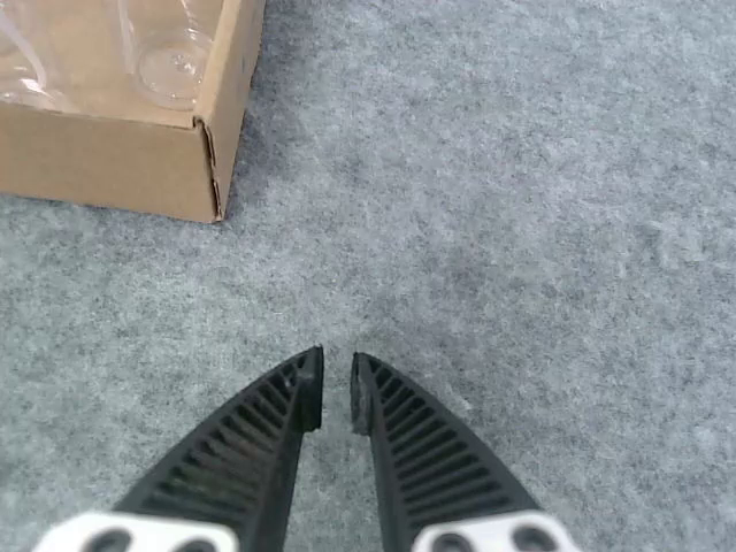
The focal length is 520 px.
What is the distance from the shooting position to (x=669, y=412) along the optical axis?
18.9 centimetres

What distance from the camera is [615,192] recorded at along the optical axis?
220mm

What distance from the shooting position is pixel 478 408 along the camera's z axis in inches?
6.94

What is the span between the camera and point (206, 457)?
9.0 centimetres

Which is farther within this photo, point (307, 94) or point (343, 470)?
point (307, 94)

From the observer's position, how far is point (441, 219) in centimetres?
20.0

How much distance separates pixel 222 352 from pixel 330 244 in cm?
5.3

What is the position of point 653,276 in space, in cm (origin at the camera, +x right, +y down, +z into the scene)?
(11.0, 0.0, 20.9)

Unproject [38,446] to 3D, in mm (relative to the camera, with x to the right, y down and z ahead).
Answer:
(-98, 49, 149)

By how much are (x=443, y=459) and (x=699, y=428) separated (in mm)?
140

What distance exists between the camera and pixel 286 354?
0.171 m

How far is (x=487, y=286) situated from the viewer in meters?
0.193

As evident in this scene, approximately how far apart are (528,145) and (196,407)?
16.5 cm

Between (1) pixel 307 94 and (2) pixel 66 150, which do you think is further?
(1) pixel 307 94

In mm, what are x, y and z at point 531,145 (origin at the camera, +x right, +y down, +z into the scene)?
(65, -56, 221)

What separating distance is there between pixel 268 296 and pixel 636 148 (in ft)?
0.569

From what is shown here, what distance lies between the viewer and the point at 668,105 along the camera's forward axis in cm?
24.5

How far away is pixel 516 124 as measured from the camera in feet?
0.735

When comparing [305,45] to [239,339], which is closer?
[239,339]

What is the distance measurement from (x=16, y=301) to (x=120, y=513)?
11.8cm

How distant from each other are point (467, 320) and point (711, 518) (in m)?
0.107
